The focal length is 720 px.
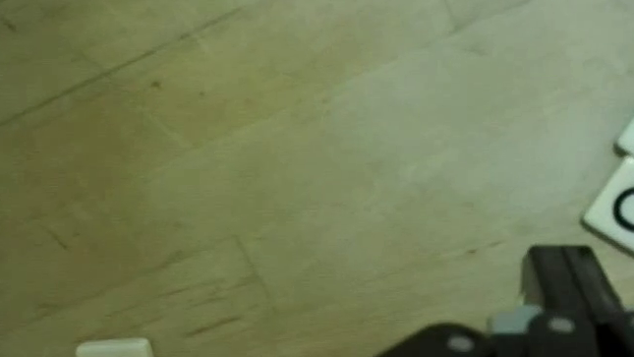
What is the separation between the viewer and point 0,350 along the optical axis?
0.672 ft

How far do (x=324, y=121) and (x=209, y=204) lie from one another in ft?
0.117

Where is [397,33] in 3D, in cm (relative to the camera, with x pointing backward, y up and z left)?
(-16.0, 3.2, -1.8)

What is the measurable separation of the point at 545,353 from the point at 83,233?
0.402 ft

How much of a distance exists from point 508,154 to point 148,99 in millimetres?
84

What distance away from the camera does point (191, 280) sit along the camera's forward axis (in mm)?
188

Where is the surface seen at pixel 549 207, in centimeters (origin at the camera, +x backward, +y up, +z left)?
(-16.3, -0.7, -5.4)

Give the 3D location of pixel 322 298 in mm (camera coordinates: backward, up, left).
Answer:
(-182, -30, -2)

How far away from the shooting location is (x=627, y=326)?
0.399 feet

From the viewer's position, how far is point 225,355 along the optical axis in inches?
7.56

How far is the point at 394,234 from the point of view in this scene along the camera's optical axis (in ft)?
0.569

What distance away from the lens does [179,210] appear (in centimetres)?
18.3

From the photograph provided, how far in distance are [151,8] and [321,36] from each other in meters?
0.038

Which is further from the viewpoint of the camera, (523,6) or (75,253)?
(75,253)

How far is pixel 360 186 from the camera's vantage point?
17.2 centimetres

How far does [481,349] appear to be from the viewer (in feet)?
0.385

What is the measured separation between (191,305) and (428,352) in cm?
9.0

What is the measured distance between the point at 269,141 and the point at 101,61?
0.042 m

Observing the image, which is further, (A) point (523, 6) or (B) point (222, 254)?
(B) point (222, 254)

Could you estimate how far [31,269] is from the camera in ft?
0.642
